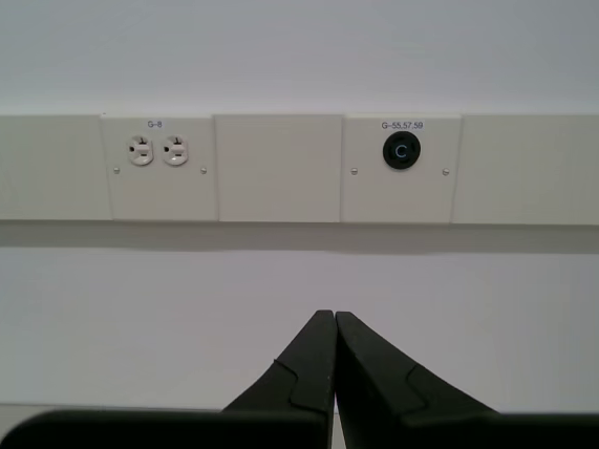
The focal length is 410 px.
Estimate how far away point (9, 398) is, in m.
0.559
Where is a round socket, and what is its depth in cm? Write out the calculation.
Location: (401, 146)
Edge pixels: (401, 132), (401, 170)
Size in pixels = 170 − 132 = 38 px
Real size ≈ 3.8 cm
Depth = focal length × real size ÷ size in pixels = 410 × 3.8 ÷ 38 = 41.0 cm
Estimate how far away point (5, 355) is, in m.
0.539
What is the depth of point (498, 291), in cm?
50.6
